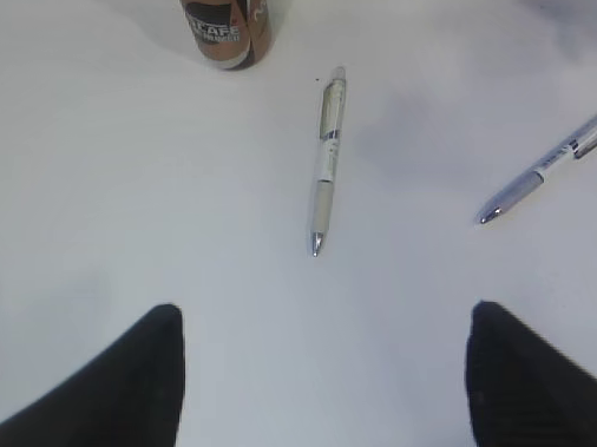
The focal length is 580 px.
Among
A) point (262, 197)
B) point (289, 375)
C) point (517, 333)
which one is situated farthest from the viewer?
point (262, 197)

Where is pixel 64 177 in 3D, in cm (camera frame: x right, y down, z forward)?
(-17.1, -3.4, 43.0)

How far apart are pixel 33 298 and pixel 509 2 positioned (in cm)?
41.9

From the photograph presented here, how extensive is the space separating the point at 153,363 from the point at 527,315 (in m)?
0.35

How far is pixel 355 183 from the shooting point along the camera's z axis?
1.385 ft

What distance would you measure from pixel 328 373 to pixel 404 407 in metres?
0.05

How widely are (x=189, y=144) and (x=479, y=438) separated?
0.35 meters

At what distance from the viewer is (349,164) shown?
0.43m

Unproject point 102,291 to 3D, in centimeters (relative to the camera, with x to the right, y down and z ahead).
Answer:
(-13.6, 4.7, 41.0)

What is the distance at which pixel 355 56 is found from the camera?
1.464 ft

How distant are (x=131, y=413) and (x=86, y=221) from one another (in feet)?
1.16

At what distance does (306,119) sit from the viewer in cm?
43.5

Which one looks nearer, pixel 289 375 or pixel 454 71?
pixel 289 375

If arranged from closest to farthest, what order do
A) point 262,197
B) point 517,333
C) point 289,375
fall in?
point 517,333 → point 289,375 → point 262,197

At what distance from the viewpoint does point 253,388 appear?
39.2 centimetres

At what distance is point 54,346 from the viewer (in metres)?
0.40

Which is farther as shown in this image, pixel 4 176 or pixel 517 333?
pixel 4 176

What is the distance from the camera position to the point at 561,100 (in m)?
0.43

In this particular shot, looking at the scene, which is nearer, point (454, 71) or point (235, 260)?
point (235, 260)

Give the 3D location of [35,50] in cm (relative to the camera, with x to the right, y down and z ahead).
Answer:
(-20.4, -13.5, 45.5)

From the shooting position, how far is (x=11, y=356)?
40.2 cm

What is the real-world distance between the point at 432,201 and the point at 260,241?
0.13 meters

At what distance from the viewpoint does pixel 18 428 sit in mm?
78
